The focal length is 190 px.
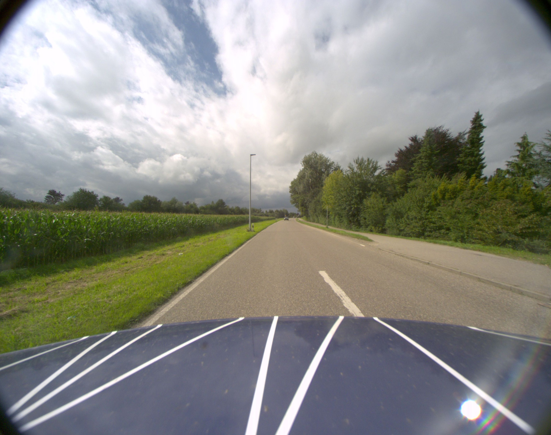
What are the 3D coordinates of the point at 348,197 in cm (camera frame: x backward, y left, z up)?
(-2455, -917, 278)

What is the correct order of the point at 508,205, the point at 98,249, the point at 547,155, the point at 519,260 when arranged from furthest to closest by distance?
the point at 547,155
the point at 508,205
the point at 98,249
the point at 519,260

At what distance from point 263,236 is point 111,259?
34.6 ft

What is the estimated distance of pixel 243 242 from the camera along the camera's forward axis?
40.1ft

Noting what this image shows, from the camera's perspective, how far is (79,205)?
223 ft

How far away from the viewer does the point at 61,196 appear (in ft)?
237

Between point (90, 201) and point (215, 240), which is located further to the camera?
point (90, 201)

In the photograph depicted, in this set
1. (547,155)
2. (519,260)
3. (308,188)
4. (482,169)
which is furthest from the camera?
(308,188)

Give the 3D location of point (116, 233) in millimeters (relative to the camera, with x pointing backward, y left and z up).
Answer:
(-9948, 8252, -713)

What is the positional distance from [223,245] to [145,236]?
5.12 meters

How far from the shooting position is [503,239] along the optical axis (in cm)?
952

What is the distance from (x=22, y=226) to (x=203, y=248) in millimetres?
6356

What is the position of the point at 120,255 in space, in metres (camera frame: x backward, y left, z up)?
(-8.83, 7.14, -1.65)

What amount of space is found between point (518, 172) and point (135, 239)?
3170 centimetres

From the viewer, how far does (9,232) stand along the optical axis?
238 inches

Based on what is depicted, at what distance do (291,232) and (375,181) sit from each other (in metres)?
13.0

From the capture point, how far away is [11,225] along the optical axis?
6.92 m

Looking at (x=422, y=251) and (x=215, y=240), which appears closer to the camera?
(x=422, y=251)

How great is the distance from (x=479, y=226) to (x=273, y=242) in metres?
12.4

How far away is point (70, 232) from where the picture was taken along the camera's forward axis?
26.5ft

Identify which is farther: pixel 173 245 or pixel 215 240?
pixel 215 240

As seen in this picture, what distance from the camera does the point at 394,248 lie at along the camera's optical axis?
30.3 feet

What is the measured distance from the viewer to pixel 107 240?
9557mm
